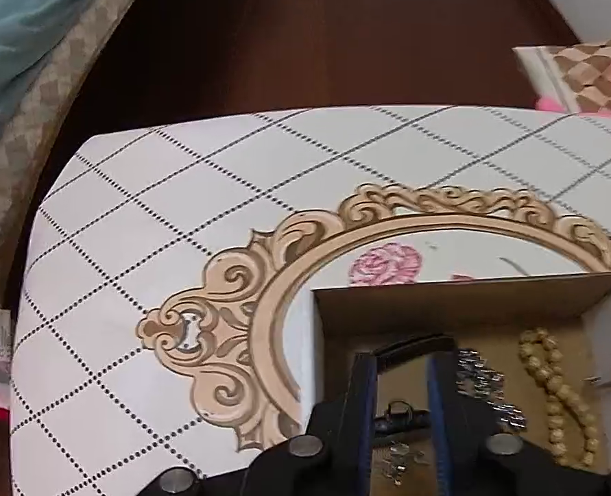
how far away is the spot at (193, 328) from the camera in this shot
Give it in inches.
10.1 inches

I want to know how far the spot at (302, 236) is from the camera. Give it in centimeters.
28.0 centimeters

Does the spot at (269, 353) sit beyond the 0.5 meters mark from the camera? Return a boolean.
False

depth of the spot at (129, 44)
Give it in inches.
46.0 inches

